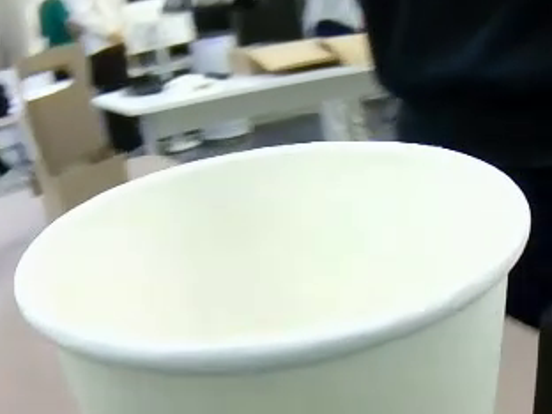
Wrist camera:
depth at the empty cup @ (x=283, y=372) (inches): 2.6
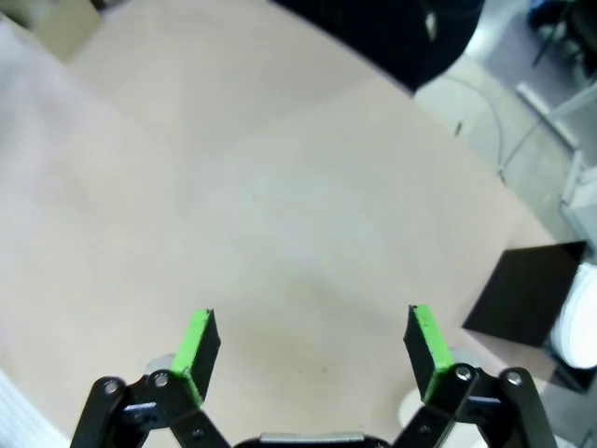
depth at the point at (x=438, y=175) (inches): 14.1
